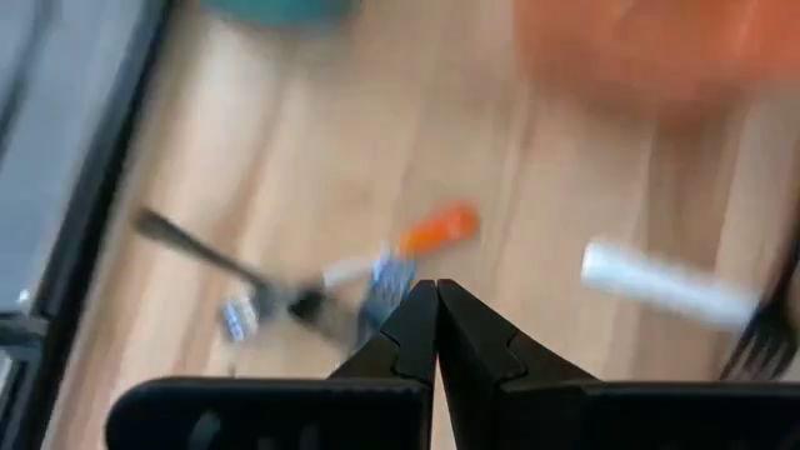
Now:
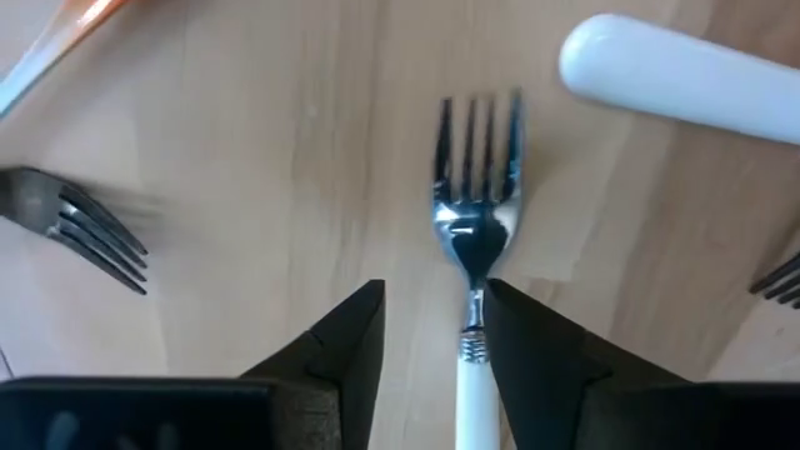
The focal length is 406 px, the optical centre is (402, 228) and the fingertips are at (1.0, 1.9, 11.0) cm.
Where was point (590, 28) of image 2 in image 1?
[593, 248]
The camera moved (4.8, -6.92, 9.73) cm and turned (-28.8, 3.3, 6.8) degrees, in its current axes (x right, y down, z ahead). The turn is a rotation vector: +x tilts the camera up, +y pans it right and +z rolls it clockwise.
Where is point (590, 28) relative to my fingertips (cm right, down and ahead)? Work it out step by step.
Match in image 1: (593, 248)
Lens distortion: too large to triangulate
Estimated depth ≈ 9.1 cm
Right of the camera = (x − centre x) × depth / focal length = (590 − 402) × 9.1 / 406 = 4.2 cm
Down from the camera = (y − centre y) × depth / focal length = (28 − 228) × 9.1 / 406 = -4.5 cm
From the fingertips = (right, down, depth) − fingertips = (4.2, -4.5, 9.1) − (1.0, 1.9, 11.0) = (3.2, -6.4, -1.9) cm
Between the fingers? no
